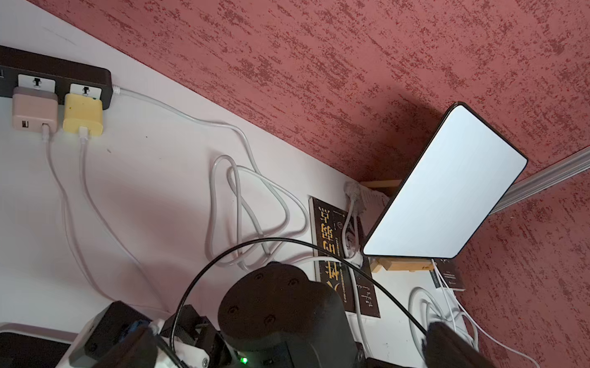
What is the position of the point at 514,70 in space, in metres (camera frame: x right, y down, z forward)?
(0.413, -0.203, 0.530)

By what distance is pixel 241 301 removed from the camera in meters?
0.155

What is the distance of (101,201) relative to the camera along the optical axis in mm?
351

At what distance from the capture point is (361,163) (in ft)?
2.338

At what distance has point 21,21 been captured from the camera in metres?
0.402

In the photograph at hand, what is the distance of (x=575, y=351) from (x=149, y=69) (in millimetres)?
1034

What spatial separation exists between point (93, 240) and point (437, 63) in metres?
0.601

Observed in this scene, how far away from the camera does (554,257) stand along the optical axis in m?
0.696

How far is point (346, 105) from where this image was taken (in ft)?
1.905

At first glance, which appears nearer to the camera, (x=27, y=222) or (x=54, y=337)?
(x=54, y=337)

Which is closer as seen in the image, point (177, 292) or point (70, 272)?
point (70, 272)

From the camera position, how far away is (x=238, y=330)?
0.143 meters

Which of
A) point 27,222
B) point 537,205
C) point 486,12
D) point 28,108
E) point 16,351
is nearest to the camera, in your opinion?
point 16,351

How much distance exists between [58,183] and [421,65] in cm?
59.2

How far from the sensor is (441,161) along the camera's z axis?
0.491 m

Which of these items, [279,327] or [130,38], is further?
[130,38]

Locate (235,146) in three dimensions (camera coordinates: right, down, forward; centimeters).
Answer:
(-11.7, -7.0, 54.4)

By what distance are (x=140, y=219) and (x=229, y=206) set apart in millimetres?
137

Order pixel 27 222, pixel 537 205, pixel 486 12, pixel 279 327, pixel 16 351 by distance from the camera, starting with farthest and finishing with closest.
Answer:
pixel 537 205, pixel 486 12, pixel 27 222, pixel 16 351, pixel 279 327

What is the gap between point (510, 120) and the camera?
0.620 meters

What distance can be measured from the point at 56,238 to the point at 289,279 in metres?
0.299

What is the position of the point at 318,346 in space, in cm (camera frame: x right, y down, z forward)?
(1.1, 7.3, 13.6)

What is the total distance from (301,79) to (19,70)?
1.328 feet
